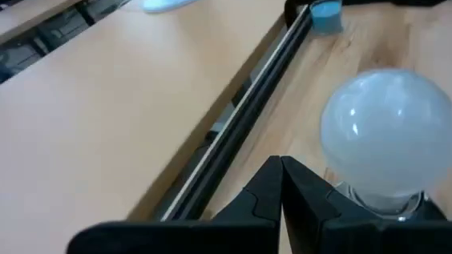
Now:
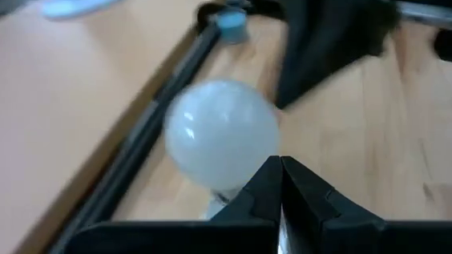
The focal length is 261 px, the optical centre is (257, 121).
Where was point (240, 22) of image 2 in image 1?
[335, 11]
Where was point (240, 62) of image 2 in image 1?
[333, 54]
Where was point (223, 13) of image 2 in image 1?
[318, 2]
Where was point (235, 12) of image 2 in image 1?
[330, 1]
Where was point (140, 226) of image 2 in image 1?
on the gripper
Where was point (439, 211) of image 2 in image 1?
out of view
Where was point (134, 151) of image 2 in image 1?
[231, 134]
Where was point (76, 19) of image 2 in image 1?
[168, 12]
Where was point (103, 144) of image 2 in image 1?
[199, 126]
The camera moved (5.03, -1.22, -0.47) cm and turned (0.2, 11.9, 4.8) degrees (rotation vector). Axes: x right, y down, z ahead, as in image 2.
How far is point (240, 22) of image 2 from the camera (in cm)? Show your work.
Same point in image 1: (335, 11)
Lens distortion: small
Without the rotation = (335, 11) rotated by (-0.2, -11.9, -4.8) degrees = (270, 12)
Shift in x = 270 - 240 = 30 px
Pixels from centre = 270 - 257 = 13 px
Depth = (focal length * move right - pixels from centre * move ahead) / shift = (261 * 5.03 - 13 * (-0.47)) / 30 = (1312.83 - (-6.11)) / 30 = 1318.94 / 30 = 44.0 cm
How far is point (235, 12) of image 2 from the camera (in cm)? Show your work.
Same point in image 1: (330, 1)
Lens distortion: small
Without the rotation = (330, 1) rotated by (-0.2, -11.9, -4.8) degrees = (264, 3)
Shift in x = 264 - 235 = 29 px
Pixels from centre = 264 - 257 = 7 px
Depth = (focal length * move right - pixels from centre * move ahead) / shift = (261 * 5.03 - 7 * (-0.47)) / 29 = (1312.83 - (-3.29)) / 29 = 1316.12 / 29 = 45.4 cm
